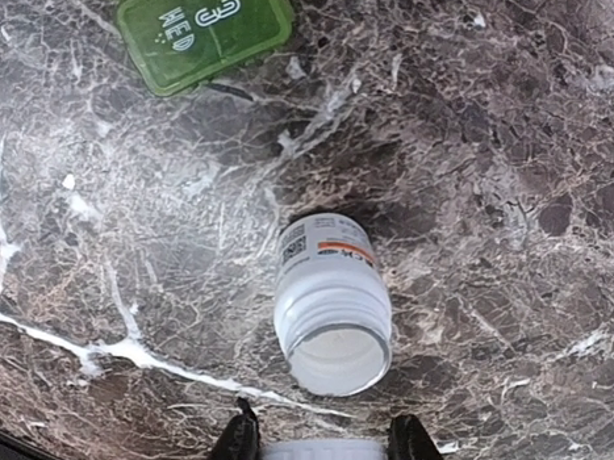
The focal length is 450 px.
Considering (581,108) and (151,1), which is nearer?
(151,1)

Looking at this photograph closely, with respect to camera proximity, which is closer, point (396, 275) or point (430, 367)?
point (396, 275)

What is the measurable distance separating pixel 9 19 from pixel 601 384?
312 mm

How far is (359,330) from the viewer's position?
0.338ft

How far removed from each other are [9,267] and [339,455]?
152 mm

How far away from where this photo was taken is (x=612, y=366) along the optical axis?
0.633 feet

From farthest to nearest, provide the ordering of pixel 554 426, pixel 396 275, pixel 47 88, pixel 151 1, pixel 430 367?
pixel 554 426, pixel 430 367, pixel 396 275, pixel 47 88, pixel 151 1

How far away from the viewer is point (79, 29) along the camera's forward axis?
0.395 feet

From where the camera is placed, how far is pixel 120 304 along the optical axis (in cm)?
16.5

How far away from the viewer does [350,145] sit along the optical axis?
140mm

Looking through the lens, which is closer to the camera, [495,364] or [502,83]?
[502,83]

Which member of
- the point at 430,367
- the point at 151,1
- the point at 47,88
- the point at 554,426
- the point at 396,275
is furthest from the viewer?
the point at 554,426

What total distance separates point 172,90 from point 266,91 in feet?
0.110

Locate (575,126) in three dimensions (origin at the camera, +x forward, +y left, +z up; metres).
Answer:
(0.138, -0.095, 0.036)

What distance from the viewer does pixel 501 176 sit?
0.146 metres

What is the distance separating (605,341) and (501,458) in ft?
0.298

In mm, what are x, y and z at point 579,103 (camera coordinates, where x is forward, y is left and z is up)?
(134, -95, 44)

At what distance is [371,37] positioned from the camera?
0.125 metres

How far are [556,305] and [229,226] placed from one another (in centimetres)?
13.9

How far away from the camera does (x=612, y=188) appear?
0.487 ft

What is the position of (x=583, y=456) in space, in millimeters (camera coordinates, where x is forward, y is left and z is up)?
(231, -178, -151)

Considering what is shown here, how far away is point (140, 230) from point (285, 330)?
7.1cm

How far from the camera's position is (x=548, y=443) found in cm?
21.8
